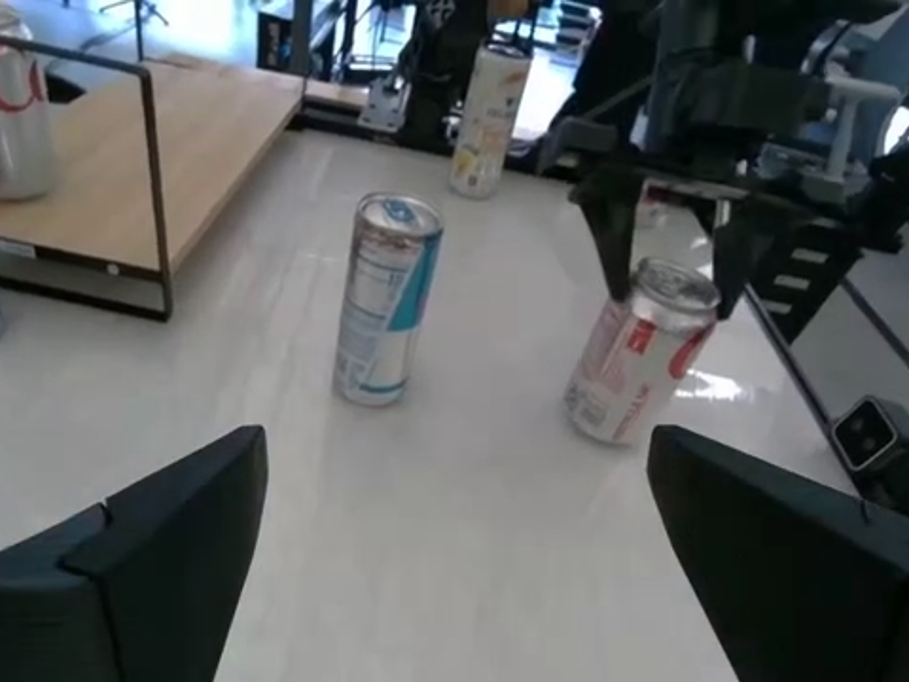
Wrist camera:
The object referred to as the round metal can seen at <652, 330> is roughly 5.3 in long.
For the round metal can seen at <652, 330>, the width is 2.6 in.
